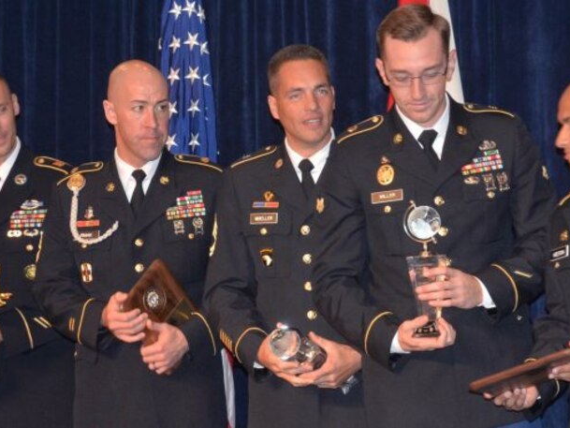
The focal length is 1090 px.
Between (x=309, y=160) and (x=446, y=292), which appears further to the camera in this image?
(x=309, y=160)

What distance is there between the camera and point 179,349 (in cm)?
451

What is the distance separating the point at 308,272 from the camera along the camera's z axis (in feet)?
14.2

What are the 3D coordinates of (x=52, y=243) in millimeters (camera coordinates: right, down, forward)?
(-1041, 130, 4914)

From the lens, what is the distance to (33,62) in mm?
6477

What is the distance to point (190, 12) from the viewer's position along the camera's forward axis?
19.3 feet

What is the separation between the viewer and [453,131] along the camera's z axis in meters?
3.99

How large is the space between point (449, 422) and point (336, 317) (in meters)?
0.55

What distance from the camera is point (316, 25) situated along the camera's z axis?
18.7 feet

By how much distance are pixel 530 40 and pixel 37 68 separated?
2935 millimetres

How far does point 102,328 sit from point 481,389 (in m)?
1.85

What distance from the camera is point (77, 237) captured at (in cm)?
484

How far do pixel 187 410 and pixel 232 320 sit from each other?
1.87ft

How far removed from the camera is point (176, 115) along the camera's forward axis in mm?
5809

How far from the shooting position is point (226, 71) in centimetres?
593

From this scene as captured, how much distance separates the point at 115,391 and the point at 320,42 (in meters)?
2.15

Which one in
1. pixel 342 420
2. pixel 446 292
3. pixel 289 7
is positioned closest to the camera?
pixel 446 292

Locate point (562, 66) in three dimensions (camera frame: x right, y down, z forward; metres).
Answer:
(1.31, -0.69, 5.08)

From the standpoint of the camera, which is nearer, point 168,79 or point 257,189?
point 257,189

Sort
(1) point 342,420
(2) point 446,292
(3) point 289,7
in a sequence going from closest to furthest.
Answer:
(2) point 446,292, (1) point 342,420, (3) point 289,7

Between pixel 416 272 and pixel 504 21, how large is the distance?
2.09m

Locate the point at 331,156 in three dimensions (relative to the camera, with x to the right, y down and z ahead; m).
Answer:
(0.18, -0.22, 4.22)
